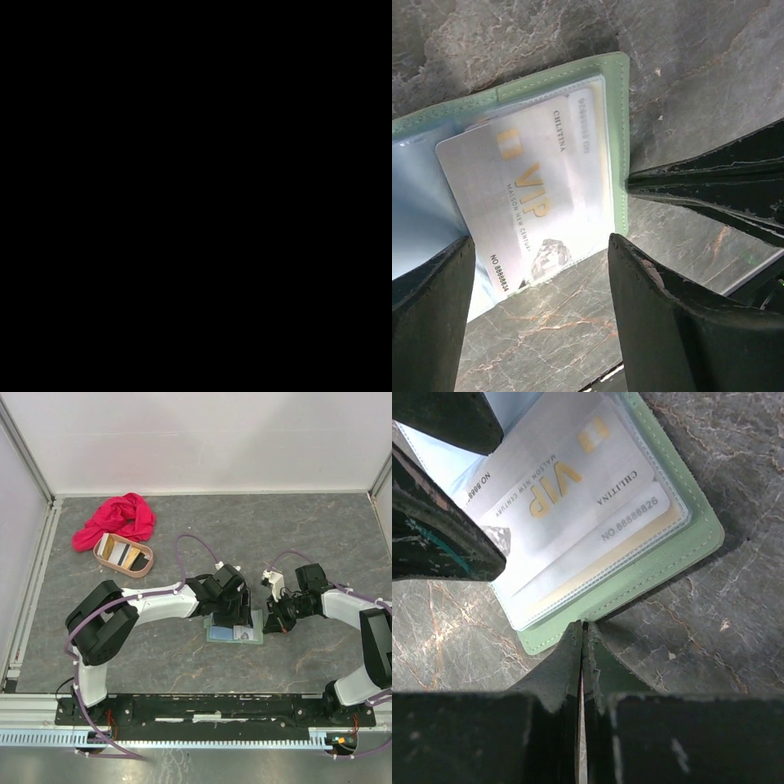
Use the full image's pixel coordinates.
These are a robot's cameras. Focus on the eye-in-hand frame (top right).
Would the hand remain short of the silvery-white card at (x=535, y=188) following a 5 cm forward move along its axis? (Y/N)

N

